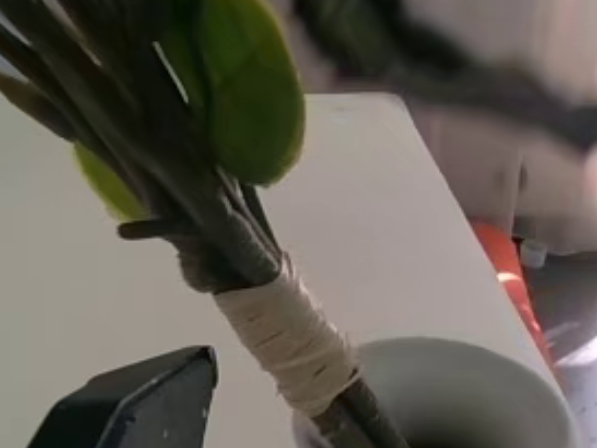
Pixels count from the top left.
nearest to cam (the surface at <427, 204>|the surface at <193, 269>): the surface at <193, 269>
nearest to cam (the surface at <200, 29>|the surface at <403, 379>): the surface at <200, 29>
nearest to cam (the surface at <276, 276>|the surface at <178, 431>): the surface at <178, 431>
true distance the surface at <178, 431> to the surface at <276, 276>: 3.3 cm
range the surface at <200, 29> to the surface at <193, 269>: 3.2 cm
